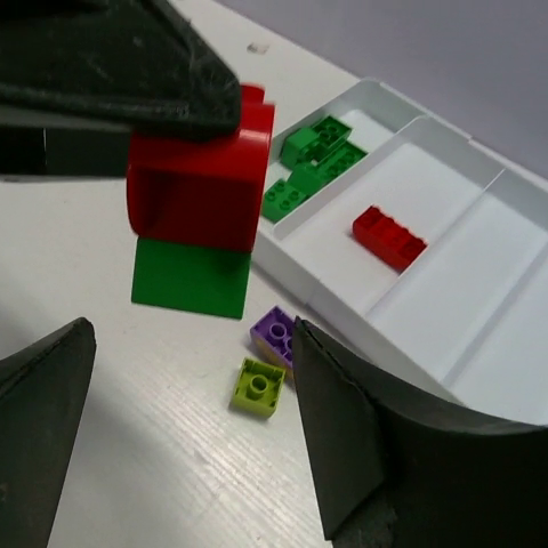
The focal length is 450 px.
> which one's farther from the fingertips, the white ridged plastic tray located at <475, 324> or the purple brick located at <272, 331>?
the white ridged plastic tray
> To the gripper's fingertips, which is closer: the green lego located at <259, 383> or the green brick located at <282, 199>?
the green lego
